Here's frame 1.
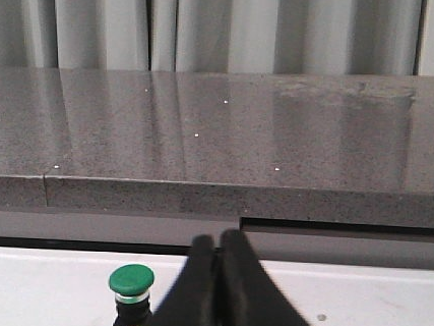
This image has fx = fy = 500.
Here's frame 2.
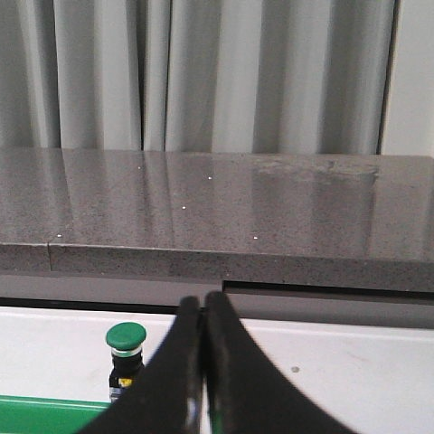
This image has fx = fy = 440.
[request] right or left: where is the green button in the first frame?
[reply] Left
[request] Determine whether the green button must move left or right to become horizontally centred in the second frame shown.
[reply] Right
